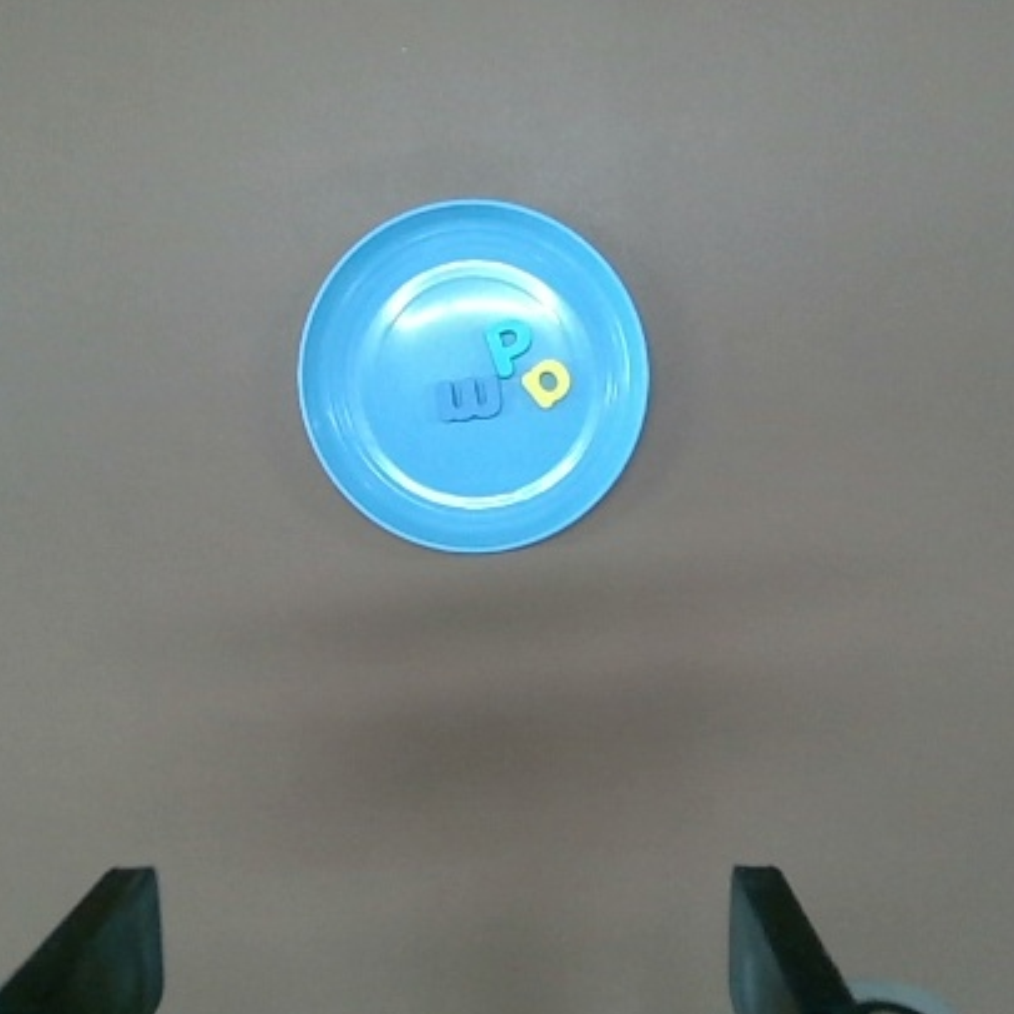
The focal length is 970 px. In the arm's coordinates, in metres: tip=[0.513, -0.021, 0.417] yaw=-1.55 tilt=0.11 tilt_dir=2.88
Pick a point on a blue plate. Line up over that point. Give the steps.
Blue plate: at (470, 368)
Spot straight below the gripper: (513, 493)
Offset right in the picture ~ -0.022 m
Offset up in the picture ~ 0.073 m
Picture right, in the arm's axes = (cos(yaw), sin(yaw)) = (cos(-1.55), sin(-1.55)) = (0.021, -1.000)
Picture up, in the arm's axes = (-sin(yaw), cos(yaw)) = (1.000, 0.021)
Move = offset right * picture right + offset up * picture up = -0.022 * (0.021, -1.000) + 0.073 * (1.000, 0.021) = (0.073, 0.024) m
New position = tip + move = (0.513, -0.021) + (0.073, 0.024) = (0.586, 0.003) m
Distance to move = sqrt(0.073**2 + 0.024**2) = 0.077 m
Lined up already (within 0.02 m)? 0.077 >= 0.02, so no
